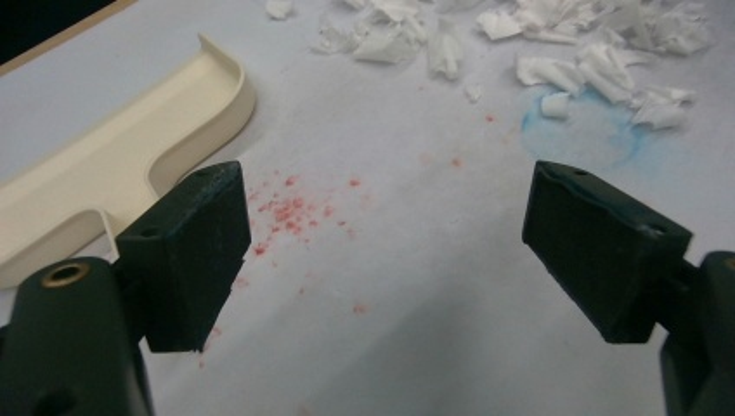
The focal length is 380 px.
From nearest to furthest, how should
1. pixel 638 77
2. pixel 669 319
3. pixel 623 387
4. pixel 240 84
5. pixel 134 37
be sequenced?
pixel 669 319 < pixel 623 387 < pixel 638 77 < pixel 240 84 < pixel 134 37

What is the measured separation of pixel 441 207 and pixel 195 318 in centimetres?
10.4

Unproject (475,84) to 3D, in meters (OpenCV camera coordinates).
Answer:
(0.054, -0.062, 0.188)

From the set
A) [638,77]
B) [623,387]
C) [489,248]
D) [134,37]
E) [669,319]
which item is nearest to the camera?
[669,319]

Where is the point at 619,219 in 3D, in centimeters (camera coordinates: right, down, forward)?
(4.8, 0.2, 7.2)

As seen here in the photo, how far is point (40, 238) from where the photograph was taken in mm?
171

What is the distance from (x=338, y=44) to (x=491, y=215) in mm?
153

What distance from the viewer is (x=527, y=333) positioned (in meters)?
0.120

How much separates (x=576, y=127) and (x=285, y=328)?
0.145 meters

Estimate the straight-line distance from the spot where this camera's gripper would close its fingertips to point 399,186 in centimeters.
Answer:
5.7

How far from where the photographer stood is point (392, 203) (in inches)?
6.30

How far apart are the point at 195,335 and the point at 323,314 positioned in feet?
0.227

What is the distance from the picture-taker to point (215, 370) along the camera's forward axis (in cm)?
13.7

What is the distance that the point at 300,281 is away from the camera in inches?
5.88

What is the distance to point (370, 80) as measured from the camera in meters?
0.209

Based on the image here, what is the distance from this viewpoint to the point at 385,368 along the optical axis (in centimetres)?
12.4

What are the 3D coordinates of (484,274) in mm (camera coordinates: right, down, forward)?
(42, 24, 134)

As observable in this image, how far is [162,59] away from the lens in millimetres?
279

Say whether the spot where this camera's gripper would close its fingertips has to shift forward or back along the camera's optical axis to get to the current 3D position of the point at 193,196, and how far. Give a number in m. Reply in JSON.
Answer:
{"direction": "back", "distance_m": 0.026}

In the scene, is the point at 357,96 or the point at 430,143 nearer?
the point at 430,143

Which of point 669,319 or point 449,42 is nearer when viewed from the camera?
point 669,319

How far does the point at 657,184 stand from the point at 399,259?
100mm

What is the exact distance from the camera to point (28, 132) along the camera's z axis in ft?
0.863

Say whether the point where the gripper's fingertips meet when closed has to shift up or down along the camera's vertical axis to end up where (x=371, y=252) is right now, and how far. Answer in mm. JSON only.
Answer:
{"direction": "down", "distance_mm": 22}

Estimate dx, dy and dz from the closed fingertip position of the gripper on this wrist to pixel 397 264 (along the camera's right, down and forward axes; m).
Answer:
(0.007, 0.026, 0.036)

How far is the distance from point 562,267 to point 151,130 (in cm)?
23.4

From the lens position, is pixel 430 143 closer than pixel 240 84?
Yes
